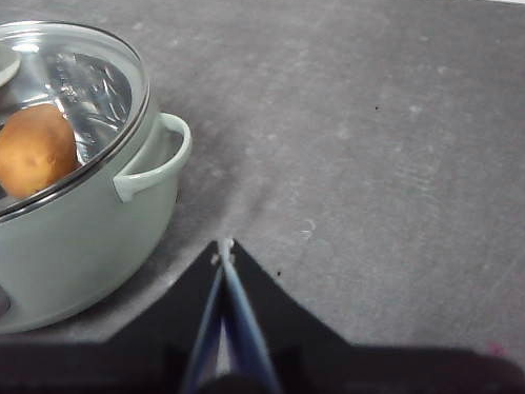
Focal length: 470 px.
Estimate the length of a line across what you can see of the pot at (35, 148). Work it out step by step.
Physical size: about 26.3 cm
Endpoints: (35, 22), (35, 327)
Size in the image = 327 - 22 = 305 px
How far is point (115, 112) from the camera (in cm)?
43.9
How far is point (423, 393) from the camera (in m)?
0.053
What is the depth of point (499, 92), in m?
0.519
